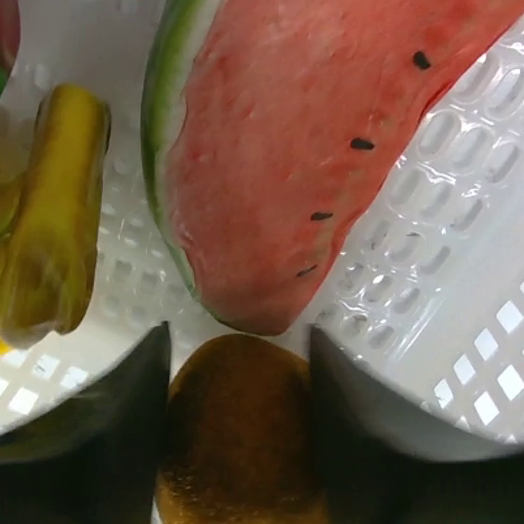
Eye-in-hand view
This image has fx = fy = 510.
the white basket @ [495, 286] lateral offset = 7.0 centimetres right.
